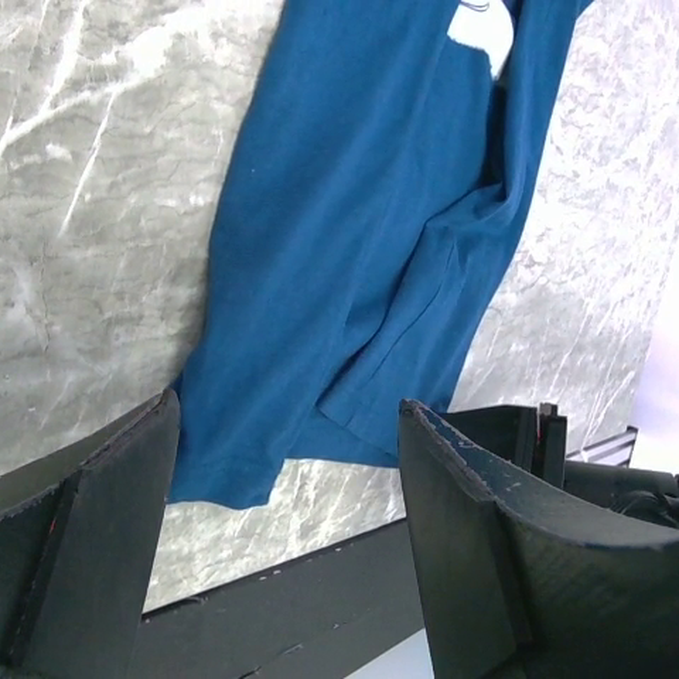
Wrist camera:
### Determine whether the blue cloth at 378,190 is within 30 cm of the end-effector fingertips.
yes

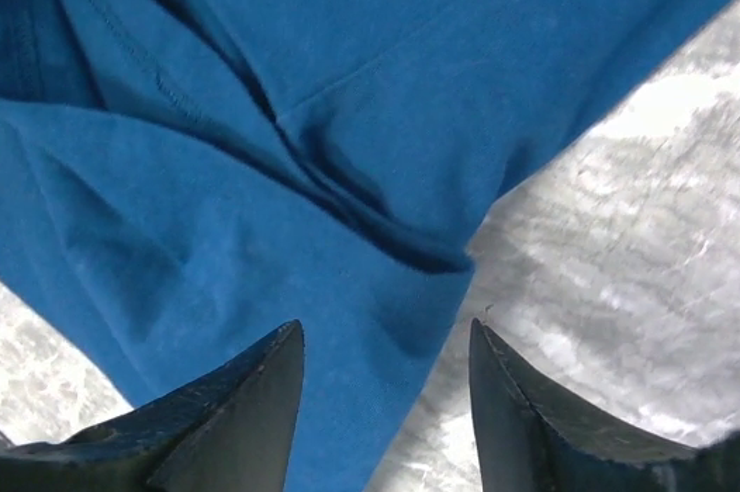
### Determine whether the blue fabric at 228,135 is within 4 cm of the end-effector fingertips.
no

